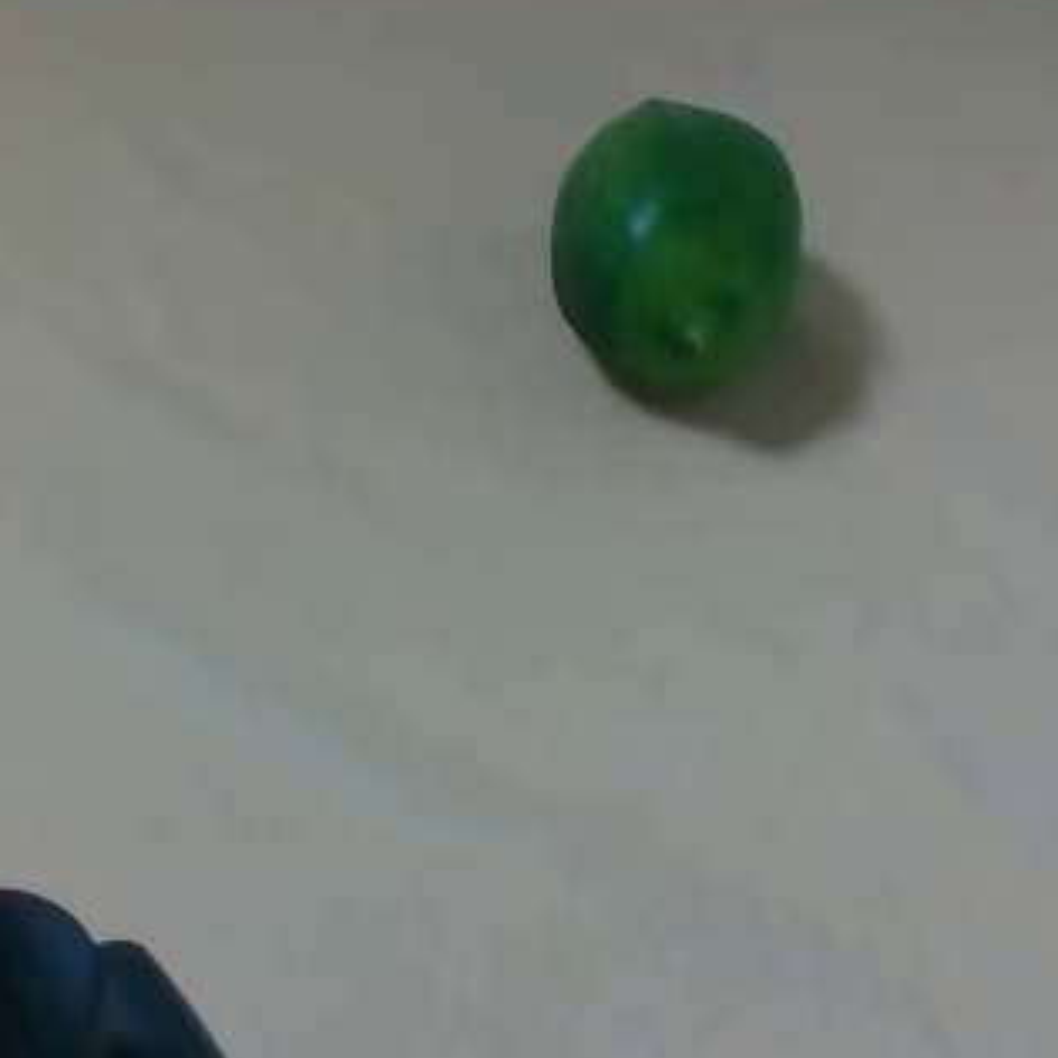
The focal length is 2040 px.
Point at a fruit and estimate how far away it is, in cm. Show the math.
Position in the image: (680, 246)
Endpoints: (552, 224), (796, 285)
Apparent size = √((796 − 552)² + (285 − 224)²) = 252 px
True size ≈ 6.3 cm
Distance = focal length × true size / apparent size = 2040 × 6.3 / 252 = 51.0 cm
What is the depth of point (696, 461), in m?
0.530
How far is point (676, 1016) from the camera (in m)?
0.427
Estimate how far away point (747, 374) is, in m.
0.551
